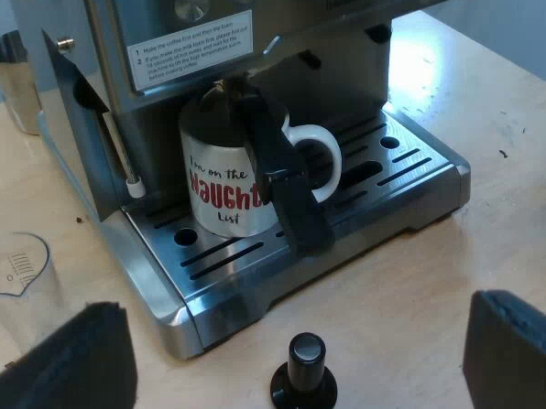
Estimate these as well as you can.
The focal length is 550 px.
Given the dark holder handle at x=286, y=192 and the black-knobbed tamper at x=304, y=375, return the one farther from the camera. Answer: The farther one is the black-knobbed tamper.
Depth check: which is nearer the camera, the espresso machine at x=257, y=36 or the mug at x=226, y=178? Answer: It looks like the espresso machine is nearer.
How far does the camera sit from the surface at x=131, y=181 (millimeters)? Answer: 438 millimeters or so.
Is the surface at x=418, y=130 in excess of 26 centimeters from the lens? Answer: yes
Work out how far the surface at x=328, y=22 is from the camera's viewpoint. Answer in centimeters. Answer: Around 32.6 centimeters.
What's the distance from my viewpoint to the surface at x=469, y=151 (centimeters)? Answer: I'd estimate 61.5 centimeters.
